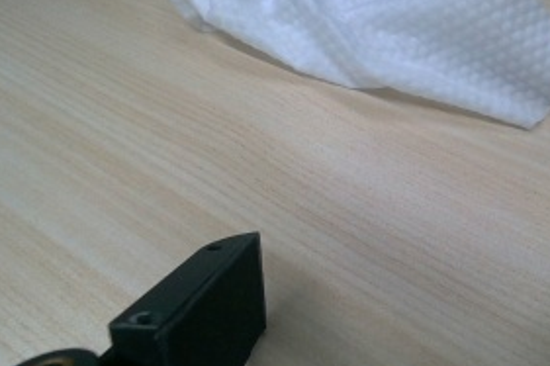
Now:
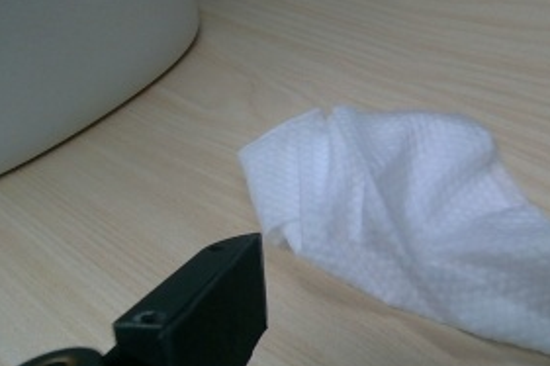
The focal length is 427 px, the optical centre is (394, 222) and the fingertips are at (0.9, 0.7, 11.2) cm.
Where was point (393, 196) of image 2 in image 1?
out of view
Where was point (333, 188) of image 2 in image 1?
out of view
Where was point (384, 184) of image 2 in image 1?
out of view
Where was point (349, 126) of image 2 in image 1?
out of view
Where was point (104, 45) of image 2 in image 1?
out of view
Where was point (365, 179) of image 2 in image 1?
out of view
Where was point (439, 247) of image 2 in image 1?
[349, 2]
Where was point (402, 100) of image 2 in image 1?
out of view
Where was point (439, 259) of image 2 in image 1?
[349, 14]
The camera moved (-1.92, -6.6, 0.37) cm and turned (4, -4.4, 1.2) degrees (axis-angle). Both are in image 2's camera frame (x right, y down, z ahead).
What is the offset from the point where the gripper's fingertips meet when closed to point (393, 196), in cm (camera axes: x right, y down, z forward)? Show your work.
Match in image 1: out of view, so can't triangulate
Estimated depth ≈ 14.9 cm
Right of the camera = (x − centre x) × depth ÷ focal length = (393 − 394) × 14.9 ÷ 427 = 0.0 cm
Down from the camera = (y − centre y) × depth ÷ focal length = (196 − 222) × 14.9 ÷ 427 = -0.9 cm
From the fingertips = (right, down, depth) − fingertips = (0.0, -0.9, 14.9) − (0.9, 0.7, 11.2) = (-0.9, -1.6, 3.7) cm
Between the fingers? no
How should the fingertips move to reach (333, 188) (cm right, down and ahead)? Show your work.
Match in image 1: out of view, so can't triangulate
Estimated depth ≈ 14.9 cm
Right of the camera = (x − centre x) × depth ÷ focal length = (333 − 394) × 14.9 ÷ 427 = -2.1 cm
Down from the camera = (y − centre y) × depth ÷ focal length = (188 − 222) × 14.9 ÷ 427 = -1.2 cm
From the fingertips = (right, down, depth) − fingertips = (-2.1, -1.2, 14.9) − (0.9, 0.7, 11.2) = (-3.0, -1.9, 3.7) cm
Between the fingers? no
